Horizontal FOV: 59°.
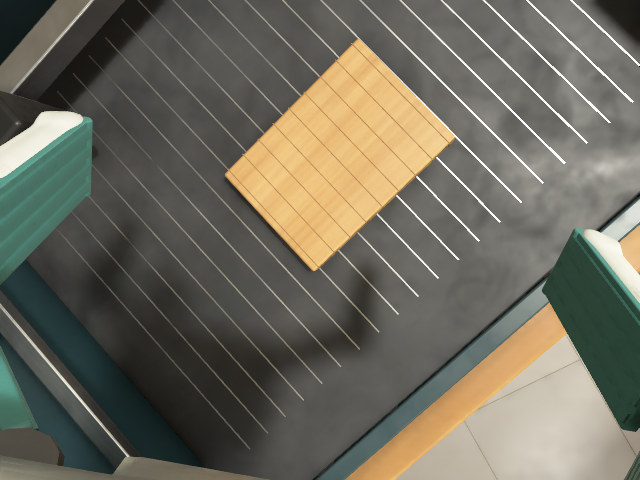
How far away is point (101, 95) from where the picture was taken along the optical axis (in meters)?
0.458

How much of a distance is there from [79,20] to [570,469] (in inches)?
51.79

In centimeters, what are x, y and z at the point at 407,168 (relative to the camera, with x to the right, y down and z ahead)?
(6.2, -5.1, 40.0)

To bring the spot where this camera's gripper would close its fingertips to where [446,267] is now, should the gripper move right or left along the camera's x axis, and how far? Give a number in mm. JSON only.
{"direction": "right", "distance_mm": 89}

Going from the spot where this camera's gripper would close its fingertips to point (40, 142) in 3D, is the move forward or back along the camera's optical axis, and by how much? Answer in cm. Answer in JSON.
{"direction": "back", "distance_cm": 3.4}

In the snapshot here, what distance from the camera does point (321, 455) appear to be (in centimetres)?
43.7

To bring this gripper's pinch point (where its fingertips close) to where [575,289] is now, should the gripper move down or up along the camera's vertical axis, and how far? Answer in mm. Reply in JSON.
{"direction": "down", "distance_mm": 24}

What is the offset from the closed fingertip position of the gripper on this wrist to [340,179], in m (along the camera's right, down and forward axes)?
(0.011, -0.034, 0.236)

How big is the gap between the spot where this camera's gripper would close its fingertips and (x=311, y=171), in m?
0.244

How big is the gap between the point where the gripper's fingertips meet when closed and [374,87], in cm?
25.3

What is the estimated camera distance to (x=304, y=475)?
440 mm

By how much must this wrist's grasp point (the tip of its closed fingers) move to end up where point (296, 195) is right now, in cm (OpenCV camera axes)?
(-2.1, -2.3, 24.3)

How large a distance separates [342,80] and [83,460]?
1.016 feet

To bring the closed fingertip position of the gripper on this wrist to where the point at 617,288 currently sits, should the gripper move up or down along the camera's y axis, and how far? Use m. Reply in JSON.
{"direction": "down", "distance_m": 0.022}

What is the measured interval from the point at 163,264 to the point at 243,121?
131mm

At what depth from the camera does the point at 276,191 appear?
41.7 centimetres

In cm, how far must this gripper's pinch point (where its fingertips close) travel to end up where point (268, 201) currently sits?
25.1

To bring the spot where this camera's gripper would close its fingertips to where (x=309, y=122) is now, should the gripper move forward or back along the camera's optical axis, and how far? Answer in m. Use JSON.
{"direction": "forward", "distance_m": 0.239}

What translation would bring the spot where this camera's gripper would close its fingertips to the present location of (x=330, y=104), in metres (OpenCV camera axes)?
(0.004, -0.088, 0.236)

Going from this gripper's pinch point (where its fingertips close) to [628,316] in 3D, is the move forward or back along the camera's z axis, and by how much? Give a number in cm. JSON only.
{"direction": "back", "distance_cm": 3.4}
